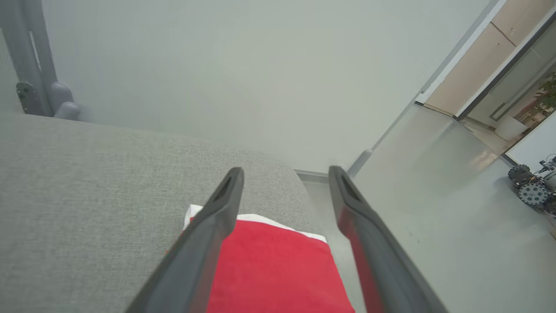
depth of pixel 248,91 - 22.3 in
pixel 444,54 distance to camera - 23.6 in
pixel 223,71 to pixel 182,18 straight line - 5.3 in
